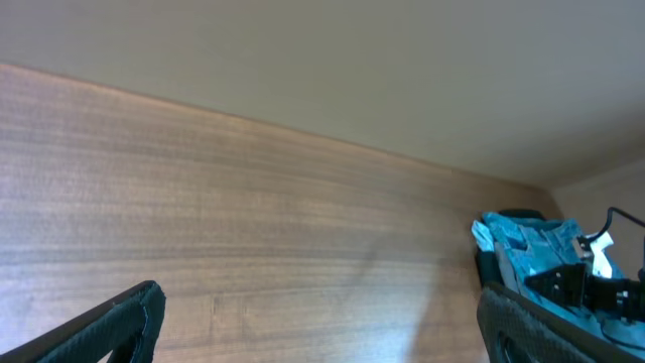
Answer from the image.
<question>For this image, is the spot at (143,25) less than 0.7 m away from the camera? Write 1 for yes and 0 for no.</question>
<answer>1</answer>
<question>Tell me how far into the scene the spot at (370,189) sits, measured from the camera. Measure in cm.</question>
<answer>58.3 cm</answer>
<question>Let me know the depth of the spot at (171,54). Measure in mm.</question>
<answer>408 mm</answer>
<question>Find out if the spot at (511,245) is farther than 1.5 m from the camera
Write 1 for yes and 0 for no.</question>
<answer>0</answer>
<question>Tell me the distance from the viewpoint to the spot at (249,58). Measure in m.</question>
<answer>0.425 m</answer>
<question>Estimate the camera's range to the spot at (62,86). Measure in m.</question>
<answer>0.413 m</answer>
